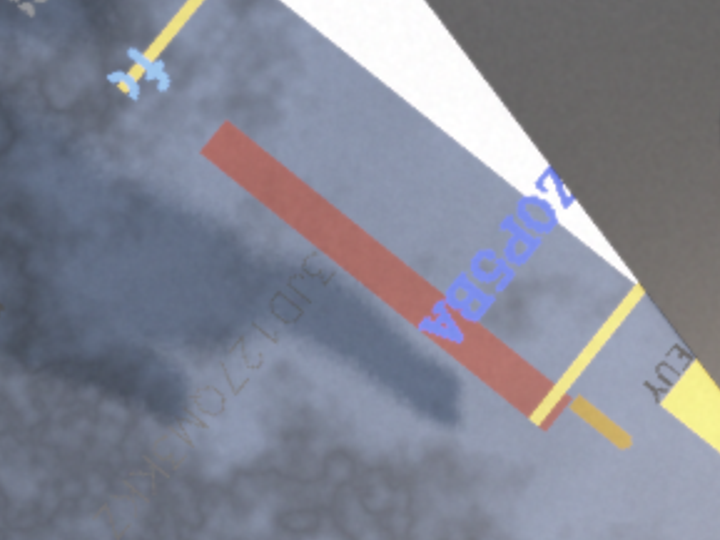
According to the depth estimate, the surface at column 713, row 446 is 253 millimeters from the camera.
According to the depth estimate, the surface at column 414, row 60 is 275 millimeters from the camera.
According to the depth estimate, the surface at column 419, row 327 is 271 millimeters from the camera.
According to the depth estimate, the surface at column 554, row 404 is 263 millimeters from the camera.
